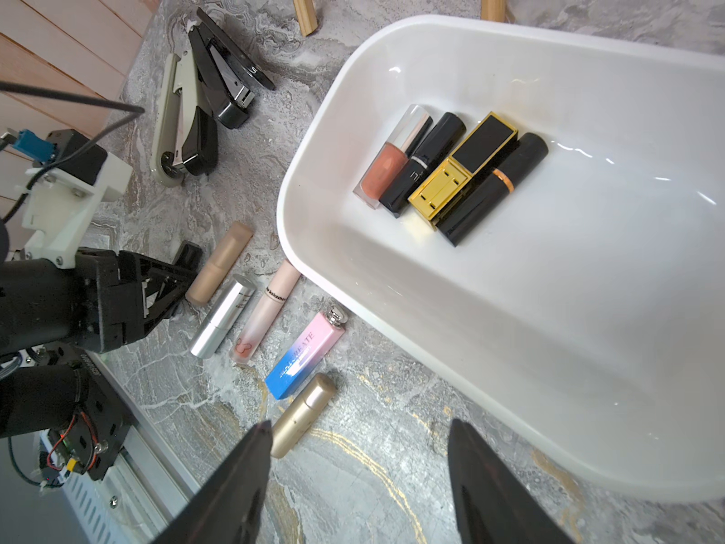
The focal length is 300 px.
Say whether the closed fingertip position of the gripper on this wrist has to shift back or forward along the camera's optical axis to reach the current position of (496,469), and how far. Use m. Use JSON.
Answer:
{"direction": "back", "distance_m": 0.024}

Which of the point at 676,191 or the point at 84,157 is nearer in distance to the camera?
the point at 676,191

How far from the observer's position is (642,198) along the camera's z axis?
0.174m

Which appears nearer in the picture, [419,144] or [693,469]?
[693,469]

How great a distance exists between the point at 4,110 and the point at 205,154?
369 millimetres

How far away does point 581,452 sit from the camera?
0.119 m

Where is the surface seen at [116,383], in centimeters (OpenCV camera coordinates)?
(-27.2, 11.5, 33.7)

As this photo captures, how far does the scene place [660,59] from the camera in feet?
0.434

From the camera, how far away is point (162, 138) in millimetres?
331

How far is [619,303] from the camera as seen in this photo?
0.170m

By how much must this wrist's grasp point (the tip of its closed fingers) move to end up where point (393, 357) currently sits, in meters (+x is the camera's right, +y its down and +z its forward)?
(0.021, 0.008, 0.123)

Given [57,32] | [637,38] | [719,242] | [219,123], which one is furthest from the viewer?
[57,32]

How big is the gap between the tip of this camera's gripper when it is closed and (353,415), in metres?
0.137

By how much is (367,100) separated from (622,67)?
142 mm

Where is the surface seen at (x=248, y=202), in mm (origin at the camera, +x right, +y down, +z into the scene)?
(-116, -66, 307)

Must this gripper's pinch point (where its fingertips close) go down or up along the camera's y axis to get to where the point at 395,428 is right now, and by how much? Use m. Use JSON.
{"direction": "down", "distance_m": 0.050}

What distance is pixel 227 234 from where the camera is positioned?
28.8cm

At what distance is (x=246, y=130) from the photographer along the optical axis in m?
0.326

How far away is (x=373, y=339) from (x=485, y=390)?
104 mm

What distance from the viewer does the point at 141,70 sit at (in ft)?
1.443

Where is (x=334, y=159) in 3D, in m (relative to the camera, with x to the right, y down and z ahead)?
(-0.021, -0.076, 0.221)

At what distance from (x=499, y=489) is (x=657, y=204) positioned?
190mm

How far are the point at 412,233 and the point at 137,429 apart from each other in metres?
0.330

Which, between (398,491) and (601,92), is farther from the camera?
(398,491)

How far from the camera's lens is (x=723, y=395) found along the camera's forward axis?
148mm

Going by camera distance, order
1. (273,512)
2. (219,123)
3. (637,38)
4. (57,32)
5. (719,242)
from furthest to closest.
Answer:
1. (57,32)
2. (219,123)
3. (273,512)
4. (637,38)
5. (719,242)

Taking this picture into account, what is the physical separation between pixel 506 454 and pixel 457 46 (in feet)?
0.749
